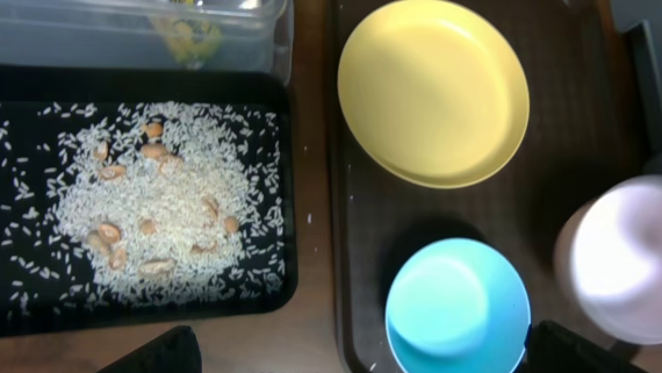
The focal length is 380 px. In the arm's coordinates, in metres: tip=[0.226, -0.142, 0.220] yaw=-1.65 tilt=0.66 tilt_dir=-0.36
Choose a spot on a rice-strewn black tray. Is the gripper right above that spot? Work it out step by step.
Rice-strewn black tray: pixel (26, 88)
Going straight down, the gripper lands at: (299, 296)
Error right in the picture ≈ -0.212 m
Error up in the picture ≈ 0.152 m
Picture right, in the arm's axes = (cos(yaw), sin(yaw)) = (cos(-1.65), sin(-1.65)) = (-0.079, -0.997)
Picture up, in the arm's axes = (-sin(yaw), cos(yaw)) = (0.997, -0.079)
Move = error right · picture right + error up · picture up = -0.212 · (-0.079, -0.997) + 0.152 · (0.997, -0.079) = (0.168, 0.199) m
Target = tip + move = (0.226, -0.142) + (0.168, 0.199) = (0.394, 0.057) m
Distance to move = √(0.168² + 0.199²) = 0.260 m
Lined up (within 0.02 m)? 0.260 ≥ 0.02, so no
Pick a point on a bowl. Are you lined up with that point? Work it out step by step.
Bowl: pixel (457, 303)
Going straight down, the gripper lands at: (299, 296)
Error right in the picture ≈ 0.134 m
Error up in the picture ≈ -0.006 m
Picture right, in the arm's axes = (cos(yaw), sin(yaw)) = (cos(-1.65), sin(-1.65)) = (-0.079, -0.997)
Picture up, in the arm's axes = (-sin(yaw), cos(yaw)) = (0.997, -0.079)
Move = error right · picture right + error up · picture up = 0.134 · (-0.079, -0.997) + (-0.006) · (0.997, -0.079) = (-0.017, -0.133) m
Target = tip + move = (0.226, -0.142) + (-0.017, -0.133) = (0.209, -0.275) m
Distance to move = √((-0.017)² + (-0.133)²) = 0.134 m
Lined up (within 0.02 m)? 0.134 ≥ 0.02, so no
